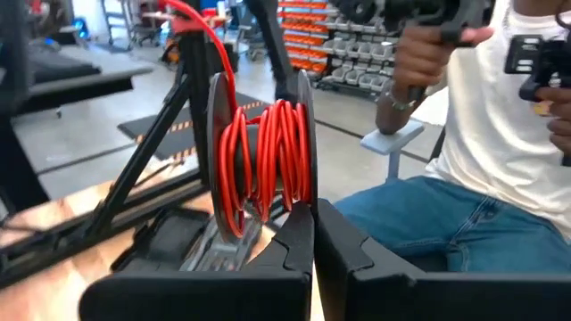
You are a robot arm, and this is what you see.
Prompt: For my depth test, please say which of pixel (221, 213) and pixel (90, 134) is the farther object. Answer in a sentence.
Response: Pixel (90, 134) is the farther one.

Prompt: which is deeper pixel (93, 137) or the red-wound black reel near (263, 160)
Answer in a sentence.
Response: That's pixel (93, 137).

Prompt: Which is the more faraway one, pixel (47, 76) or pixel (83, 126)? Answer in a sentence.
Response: Pixel (83, 126) is deeper.

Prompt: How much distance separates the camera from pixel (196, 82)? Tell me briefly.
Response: Approximately 49.8 cm.

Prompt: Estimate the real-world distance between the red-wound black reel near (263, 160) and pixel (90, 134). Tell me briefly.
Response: Straight line: 313.3 cm.

